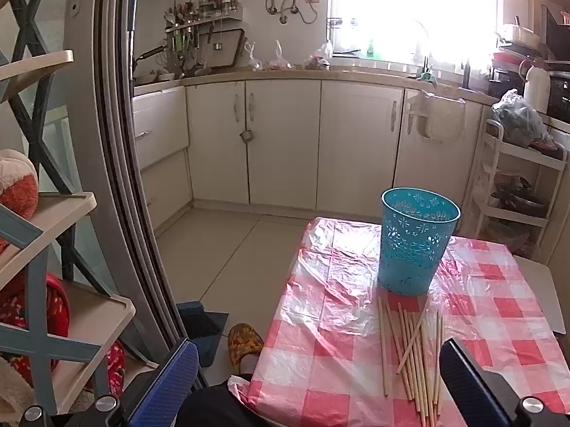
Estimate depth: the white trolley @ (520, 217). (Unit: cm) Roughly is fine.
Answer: I'd say 107 cm.
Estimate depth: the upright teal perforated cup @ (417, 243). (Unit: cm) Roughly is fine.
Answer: I'd say 45 cm.
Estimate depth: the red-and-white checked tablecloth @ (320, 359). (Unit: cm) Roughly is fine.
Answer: I'd say 40 cm.
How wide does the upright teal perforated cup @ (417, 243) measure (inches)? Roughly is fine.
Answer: 4 in wide.
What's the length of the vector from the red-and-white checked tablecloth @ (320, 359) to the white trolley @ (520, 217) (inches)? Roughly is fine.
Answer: approx 45 in
